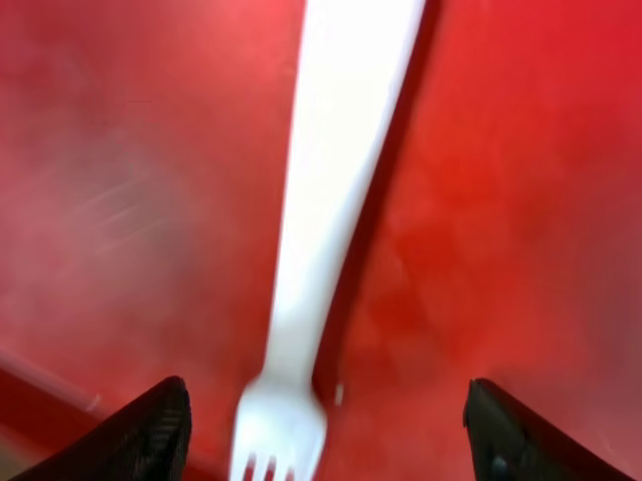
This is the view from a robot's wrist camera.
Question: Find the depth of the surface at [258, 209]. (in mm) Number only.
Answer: 108

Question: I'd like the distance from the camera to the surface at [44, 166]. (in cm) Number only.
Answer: 12.0

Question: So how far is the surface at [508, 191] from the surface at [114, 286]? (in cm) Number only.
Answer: 10.8

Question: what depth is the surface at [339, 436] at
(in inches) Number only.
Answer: 4.8

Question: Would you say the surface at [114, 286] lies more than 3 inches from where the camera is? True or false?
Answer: true

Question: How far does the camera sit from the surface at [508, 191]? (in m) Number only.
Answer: 0.093

